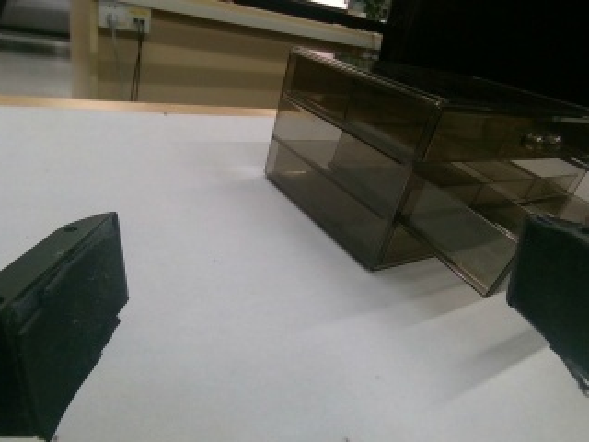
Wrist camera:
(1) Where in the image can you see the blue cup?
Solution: No blue cup in view
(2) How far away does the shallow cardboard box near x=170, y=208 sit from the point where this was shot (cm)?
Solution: Shallow cardboard box not found
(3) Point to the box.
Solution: x=398, y=157
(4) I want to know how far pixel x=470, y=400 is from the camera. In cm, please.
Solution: 18.0 centimetres
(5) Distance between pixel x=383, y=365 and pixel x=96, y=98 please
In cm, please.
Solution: 157.3 centimetres
